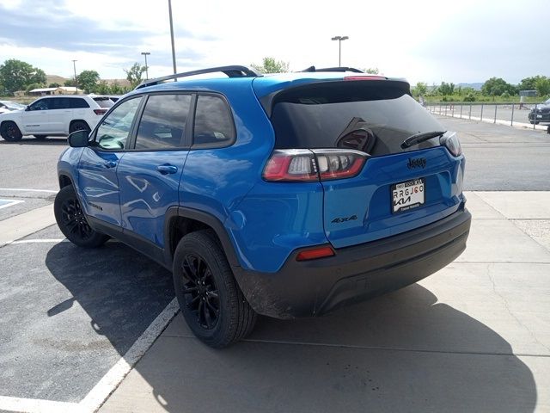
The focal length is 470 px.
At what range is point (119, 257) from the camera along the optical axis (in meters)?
5.04

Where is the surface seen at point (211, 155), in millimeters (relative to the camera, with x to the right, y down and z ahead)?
(-393, -318, 2938)

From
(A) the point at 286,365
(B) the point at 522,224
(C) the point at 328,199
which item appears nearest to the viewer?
(C) the point at 328,199

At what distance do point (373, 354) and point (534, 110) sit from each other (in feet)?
71.2

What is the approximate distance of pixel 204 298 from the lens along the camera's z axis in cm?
321

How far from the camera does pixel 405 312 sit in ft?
11.7

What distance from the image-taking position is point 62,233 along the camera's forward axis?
233 inches

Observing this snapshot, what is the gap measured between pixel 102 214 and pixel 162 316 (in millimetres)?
1321

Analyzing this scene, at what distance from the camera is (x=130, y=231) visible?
3996 mm

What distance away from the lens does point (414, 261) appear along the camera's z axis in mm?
2824

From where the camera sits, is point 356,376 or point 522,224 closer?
point 356,376

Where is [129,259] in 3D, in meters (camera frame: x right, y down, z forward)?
(-1.54, 0.56, 4.98)

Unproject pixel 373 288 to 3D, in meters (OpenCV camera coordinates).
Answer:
(0.56, 0.47, 2.68)

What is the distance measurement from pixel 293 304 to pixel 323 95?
48.2 inches

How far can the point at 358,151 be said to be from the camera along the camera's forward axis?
103 inches

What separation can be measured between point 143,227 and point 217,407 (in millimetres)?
1652

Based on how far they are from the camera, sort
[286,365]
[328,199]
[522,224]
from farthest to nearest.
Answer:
[522,224] → [286,365] → [328,199]

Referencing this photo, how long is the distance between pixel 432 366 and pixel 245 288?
4.12 feet

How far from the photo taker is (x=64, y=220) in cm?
539

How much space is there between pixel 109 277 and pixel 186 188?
1.92 m

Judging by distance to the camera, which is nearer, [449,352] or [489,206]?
[449,352]

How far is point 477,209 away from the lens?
6.36m
